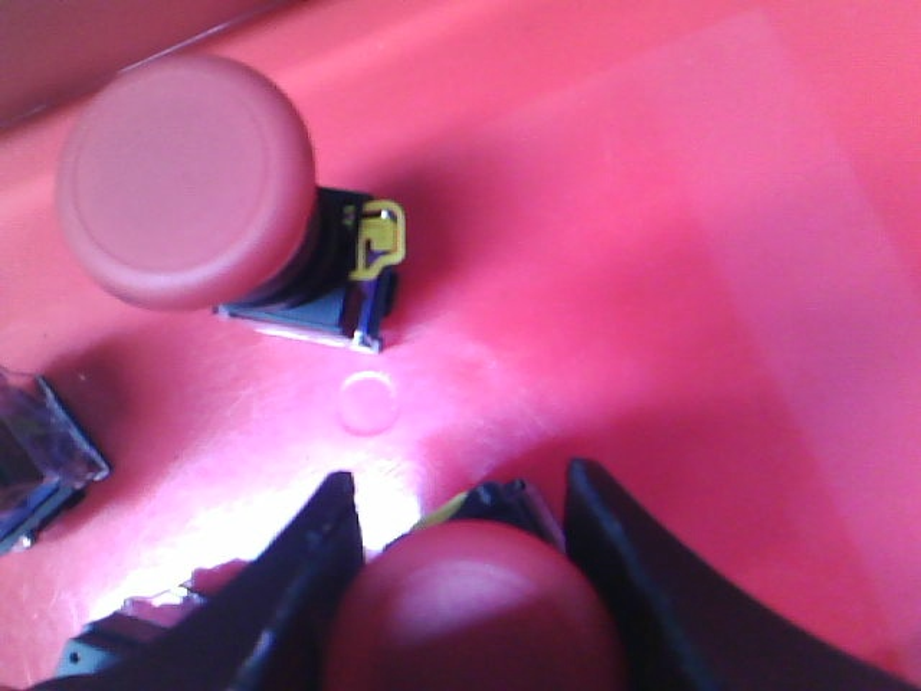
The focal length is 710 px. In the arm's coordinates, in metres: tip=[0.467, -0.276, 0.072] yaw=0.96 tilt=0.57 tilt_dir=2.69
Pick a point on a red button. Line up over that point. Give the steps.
Red button: at (475, 605)
Spot straight below the gripper: (474, 523)
Gap right in the picture ≈ 0.004 m
Gap up in the picture ≈ -0.007 m
Picture right, in the arm's axes = (cos(yaw), sin(yaw)) = (cos(0.96), sin(0.96)) = (0.574, 0.819)
Picture up, in the arm's axes = (-sin(yaw), cos(yaw)) = (-0.819, 0.574)
Move = gap right * picture right + gap up * picture up = 0.004 * (0.574, 0.819) + (-0.007) * (-0.819, 0.574) = (0.008, -0.001) m
Goal = tip + move = (0.467, -0.276) + (0.008, -0.001) = (0.475, -0.277) m
Length of the move = sqrt(0.008^2 + (-0.001)^2) = 0.008 m
Already lined up (within 0.02 m)? 0.008 < 0.02, so yes
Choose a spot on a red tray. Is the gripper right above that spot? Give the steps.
Red tray: at (690, 216)
Spot straight below the gripper: (474, 523)
Gap right in the picture ≈ 0.048 m
Gap up in the picture ≈ 0.065 m
Picture right, in the arm's axes = (cos(yaw), sin(yaw)) = (cos(0.96), sin(0.96)) = (0.574, 0.819)
Picture up, in the arm's axes = (-sin(yaw), cos(yaw)) = (-0.819, 0.574)
Move = gap right * picture right + gap up * picture up = 0.048 * (0.574, 0.819) + 0.065 * (-0.819, 0.574) = (-0.026, 0.077) m
Goal = tip + move = (0.467, -0.276) + (-0.026, 0.077) = (0.441, -0.199) m
Length of the move = sqrt((-0.026)^2 + 0.077^2) = 0.081 m
Lined up (within 0.02 m)? 0.081 >= 0.02, so no
